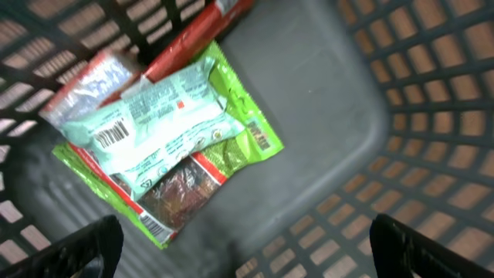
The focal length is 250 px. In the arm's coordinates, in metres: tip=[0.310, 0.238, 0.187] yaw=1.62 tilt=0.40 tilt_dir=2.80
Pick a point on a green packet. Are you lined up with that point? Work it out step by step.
Green packet: at (240, 139)
Going straight down, the gripper lands at: (222, 161)
Offset right in the picture ≈ 0.019 m
Offset up in the picture ≈ 0.020 m
Picture right, in the arm's axes = (cos(yaw), sin(yaw)) = (cos(1.62), sin(1.62)) = (-0.049, 0.999)
Picture up, in the arm's axes = (-sin(yaw), cos(yaw)) = (-0.999, -0.049)
Move = offset right × picture right + offset up × picture up = 0.019 × (-0.049, 0.999) + 0.020 × (-0.999, -0.049) = (-0.021, 0.018) m
New position = tip + move = (0.310, 0.238) + (-0.021, 0.018) = (0.289, 0.256) m
Distance to move = √((-0.021)² + 0.018²) = 0.028 m
Lined up (within 0.02 m)? 0.028 ≥ 0.02, so no
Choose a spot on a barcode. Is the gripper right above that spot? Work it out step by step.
Barcode: at (113, 133)
Going straight down, the gripper lands at: (222, 161)
Offset right in the picture ≈ -0.084 m
Offset up in the picture ≈ 0.029 m
Picture right, in the arm's axes = (cos(yaw), sin(yaw)) = (cos(1.62), sin(1.62)) = (-0.049, 0.999)
Picture up, in the arm's axes = (-sin(yaw), cos(yaw)) = (-0.999, -0.049)
Move = offset right × picture right + offset up × picture up = -0.084 × (-0.049, 0.999) + 0.029 × (-0.999, -0.049) = (-0.025, -0.085) m
New position = tip + move = (0.310, 0.238) + (-0.025, -0.085) = (0.285, 0.153) m
Distance to move = √((-0.025)² + (-0.085)²) = 0.089 m
Lined up (within 0.02 m)? 0.089 ≥ 0.02, so no
